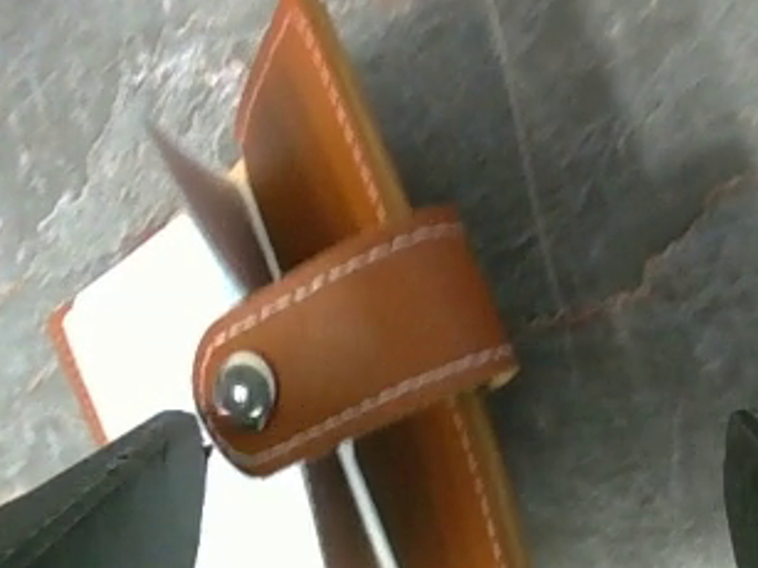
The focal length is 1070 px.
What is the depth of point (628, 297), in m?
0.164
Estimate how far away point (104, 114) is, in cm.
24.8
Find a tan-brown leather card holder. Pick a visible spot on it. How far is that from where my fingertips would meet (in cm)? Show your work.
Where the fingertips would meet: pixel (465, 433), depth ≈ 14.9 cm
Tan-brown leather card holder: pixel (374, 337), depth ≈ 12.7 cm
Forward = object depth - fingertip depth = 12.7 - 14.9 = -2.2 cm
Right of the fingertips ≈ -1.1 cm
Down from the fingertips ≈ -1.4 cm
Total distance = √(forward² + right² + down²) = √((-2.2)² + (-1.1)² + (-1.4)²) = 2.8 cm
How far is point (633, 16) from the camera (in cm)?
15.5
